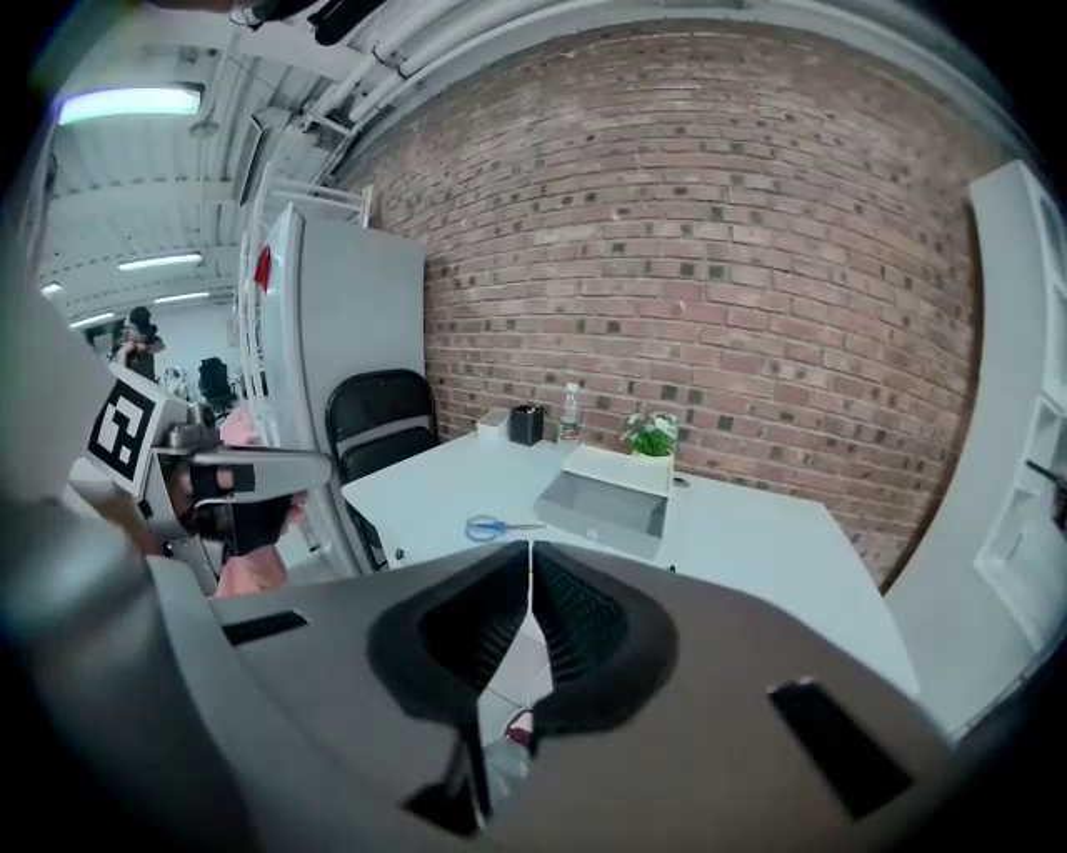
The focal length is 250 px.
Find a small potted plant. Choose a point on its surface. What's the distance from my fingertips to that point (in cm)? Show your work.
Where the fingertips would meet: pixel (519, 537), depth: about 10.7 cm
Small potted plant: pixel (651, 433), depth: about 61.6 cm
Ahead = object depth - fingertip depth = 61.6 - 10.7 = 50.9 cm
Right of the fingertips: about 30.5 cm
Down from the fingertips: about -1.4 cm
Straight-line distance = sqrt(ahead^2 + right^2 + down^2) = sqrt(50.9^2 + 30.5^2 + (-1.4)^2) = 59.4 cm
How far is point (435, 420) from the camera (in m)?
1.059
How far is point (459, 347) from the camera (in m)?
1.005
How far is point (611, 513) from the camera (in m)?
0.498
